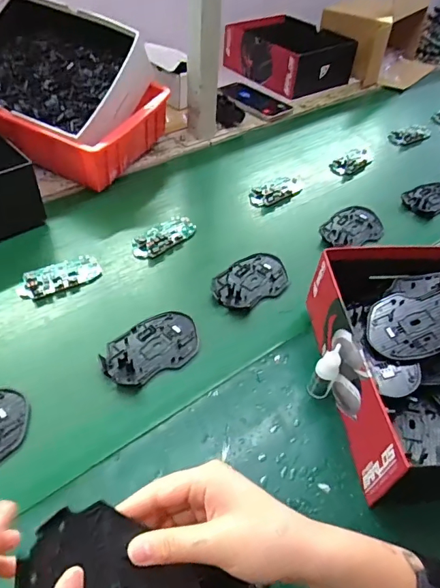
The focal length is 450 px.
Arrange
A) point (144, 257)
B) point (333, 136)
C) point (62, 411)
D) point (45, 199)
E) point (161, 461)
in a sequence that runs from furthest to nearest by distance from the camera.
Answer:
point (333, 136) > point (45, 199) > point (144, 257) > point (62, 411) > point (161, 461)

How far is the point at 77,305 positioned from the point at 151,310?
0.288 feet

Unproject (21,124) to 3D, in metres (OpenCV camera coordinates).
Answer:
(-0.278, -0.237, 0.635)

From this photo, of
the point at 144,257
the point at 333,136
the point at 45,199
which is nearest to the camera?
the point at 144,257

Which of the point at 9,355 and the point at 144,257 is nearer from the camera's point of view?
the point at 9,355

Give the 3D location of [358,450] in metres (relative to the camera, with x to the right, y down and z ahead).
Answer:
(0.126, 0.142, 0.412)

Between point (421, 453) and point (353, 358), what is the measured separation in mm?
102

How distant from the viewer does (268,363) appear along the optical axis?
1.606 feet

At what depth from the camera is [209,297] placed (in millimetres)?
561

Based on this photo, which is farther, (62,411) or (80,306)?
(80,306)

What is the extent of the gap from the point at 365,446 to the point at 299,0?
2112 mm

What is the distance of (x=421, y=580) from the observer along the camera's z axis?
29.3 cm

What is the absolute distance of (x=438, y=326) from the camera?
0.470 m

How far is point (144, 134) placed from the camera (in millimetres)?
731

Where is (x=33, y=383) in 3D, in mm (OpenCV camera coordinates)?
(-194, 92, 469)

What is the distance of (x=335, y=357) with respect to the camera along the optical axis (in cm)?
43.1

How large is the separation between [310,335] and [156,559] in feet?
0.973

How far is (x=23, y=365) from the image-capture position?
1.583ft

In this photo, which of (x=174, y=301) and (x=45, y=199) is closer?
(x=174, y=301)

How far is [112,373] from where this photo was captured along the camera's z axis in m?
0.472

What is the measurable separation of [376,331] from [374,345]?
16 mm

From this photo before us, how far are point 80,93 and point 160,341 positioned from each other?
401 mm

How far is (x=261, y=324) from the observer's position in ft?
1.767
